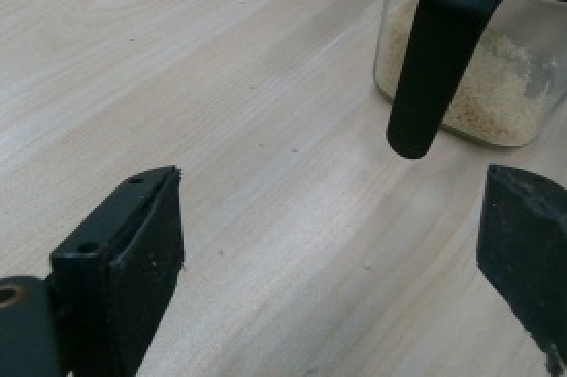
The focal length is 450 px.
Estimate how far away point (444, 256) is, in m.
0.150
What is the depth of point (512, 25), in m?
0.137
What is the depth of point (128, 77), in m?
0.202
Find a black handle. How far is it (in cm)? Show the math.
Position in the image: (458, 1)
Opposite edges: (406, 48), (461, 76)
Size in the image = sqrt((461 - 406)^2 + (76 - 48)^2) = 62 px
True size ≈ 1.7 cm
Depth = focal length * true size / size in the image = 450 * 1.7 / 62 = 12.3 cm
